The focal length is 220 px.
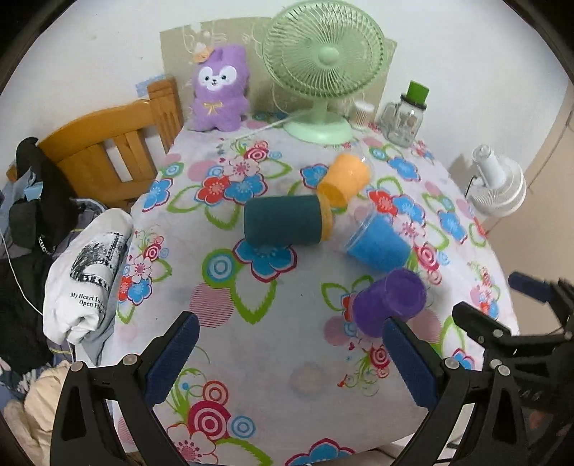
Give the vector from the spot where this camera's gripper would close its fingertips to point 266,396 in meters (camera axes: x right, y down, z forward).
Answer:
(-0.025, 0.130, 0.075)

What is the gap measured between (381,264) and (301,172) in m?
0.23

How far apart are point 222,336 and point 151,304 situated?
0.11 meters

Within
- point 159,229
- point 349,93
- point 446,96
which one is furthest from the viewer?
point 446,96

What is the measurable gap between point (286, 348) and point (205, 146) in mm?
438

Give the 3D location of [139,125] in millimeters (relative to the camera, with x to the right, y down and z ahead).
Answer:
(-419, -349, 440)

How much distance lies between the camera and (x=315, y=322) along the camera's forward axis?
0.841 feet

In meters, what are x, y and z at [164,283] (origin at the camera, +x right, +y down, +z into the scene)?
(-0.170, 0.046, 0.265)

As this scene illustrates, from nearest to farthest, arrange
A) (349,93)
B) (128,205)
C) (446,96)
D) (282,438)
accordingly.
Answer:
1. (282,438)
2. (349,93)
3. (446,96)
4. (128,205)

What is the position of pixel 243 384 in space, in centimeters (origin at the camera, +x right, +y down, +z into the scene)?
(-5.1, 15.2, 21.1)

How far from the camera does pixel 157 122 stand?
44.8 cm

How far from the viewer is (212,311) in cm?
25.3

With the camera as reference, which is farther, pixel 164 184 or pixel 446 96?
pixel 446 96

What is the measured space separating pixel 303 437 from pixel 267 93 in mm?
706

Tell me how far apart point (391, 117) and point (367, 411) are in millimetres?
631

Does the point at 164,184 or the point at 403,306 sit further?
the point at 164,184

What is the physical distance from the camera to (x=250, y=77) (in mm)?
435

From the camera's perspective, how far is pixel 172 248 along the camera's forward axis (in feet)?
0.96

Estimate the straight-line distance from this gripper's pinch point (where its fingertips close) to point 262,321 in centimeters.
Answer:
13.6

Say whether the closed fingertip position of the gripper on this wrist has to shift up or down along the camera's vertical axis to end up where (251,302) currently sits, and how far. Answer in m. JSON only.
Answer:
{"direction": "down", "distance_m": 0.030}

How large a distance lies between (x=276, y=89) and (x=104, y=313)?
676 mm

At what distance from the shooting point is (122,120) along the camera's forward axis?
0.41 metres

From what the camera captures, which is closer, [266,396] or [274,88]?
[266,396]

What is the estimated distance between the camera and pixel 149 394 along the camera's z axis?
0.05 metres

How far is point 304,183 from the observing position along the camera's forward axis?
0.38 m

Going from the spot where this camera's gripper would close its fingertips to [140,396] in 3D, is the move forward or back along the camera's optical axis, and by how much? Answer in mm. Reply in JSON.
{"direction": "back", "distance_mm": 84}

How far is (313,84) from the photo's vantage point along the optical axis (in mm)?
313
